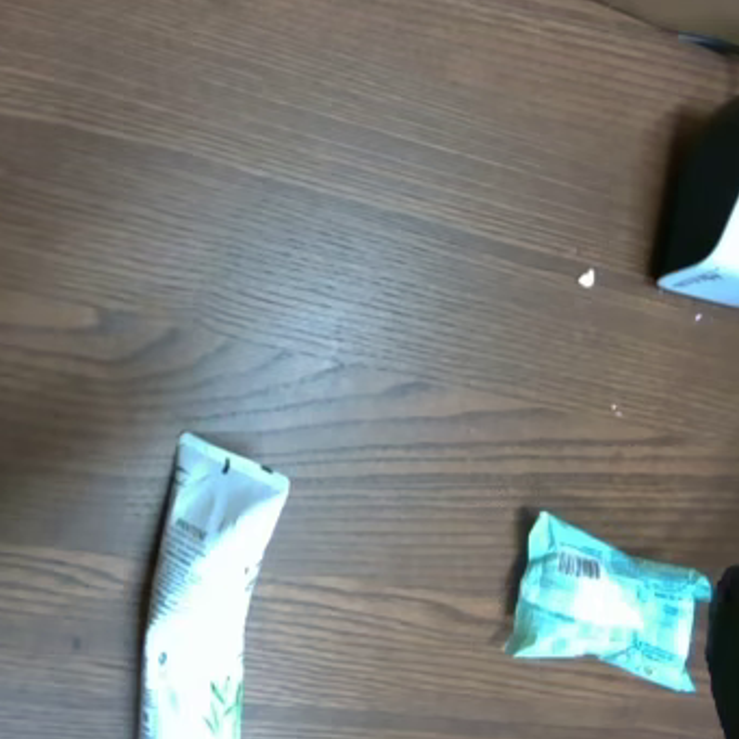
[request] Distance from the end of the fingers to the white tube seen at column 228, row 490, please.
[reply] approx 0.248m
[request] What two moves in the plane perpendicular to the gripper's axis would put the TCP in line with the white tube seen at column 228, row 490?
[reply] left: 0.051m, then down: 0.135m
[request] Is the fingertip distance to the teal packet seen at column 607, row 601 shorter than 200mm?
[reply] no
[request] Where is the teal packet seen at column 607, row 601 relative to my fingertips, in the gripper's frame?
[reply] right: 0.161m, then down: 0.241m, then forward: 0.237m
